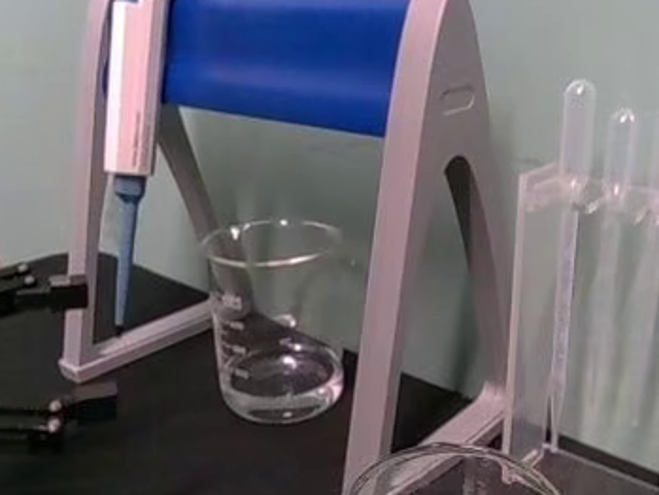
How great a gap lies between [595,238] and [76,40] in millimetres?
558

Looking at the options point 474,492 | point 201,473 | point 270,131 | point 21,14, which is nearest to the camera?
point 474,492

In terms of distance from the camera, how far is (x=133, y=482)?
447mm

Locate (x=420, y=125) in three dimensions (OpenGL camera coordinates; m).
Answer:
(0.043, 0.056, -0.349)

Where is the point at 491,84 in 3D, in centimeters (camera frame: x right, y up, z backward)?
(9.6, 9.6, -44.0)

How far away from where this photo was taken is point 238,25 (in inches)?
17.35

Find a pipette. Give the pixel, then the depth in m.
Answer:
[131,82], 0.473 m

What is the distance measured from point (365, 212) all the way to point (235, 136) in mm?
147

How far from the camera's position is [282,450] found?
47.0 centimetres

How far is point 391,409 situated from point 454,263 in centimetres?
15.3

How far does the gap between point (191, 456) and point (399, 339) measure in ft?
0.58

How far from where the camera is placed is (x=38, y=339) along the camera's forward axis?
0.64 m

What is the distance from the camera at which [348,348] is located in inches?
23.34

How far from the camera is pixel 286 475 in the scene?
1.455 ft

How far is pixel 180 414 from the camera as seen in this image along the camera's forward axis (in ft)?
1.69

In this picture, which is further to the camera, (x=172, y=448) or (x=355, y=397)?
(x=172, y=448)

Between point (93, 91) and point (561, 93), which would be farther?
point (93, 91)

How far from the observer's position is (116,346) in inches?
23.21
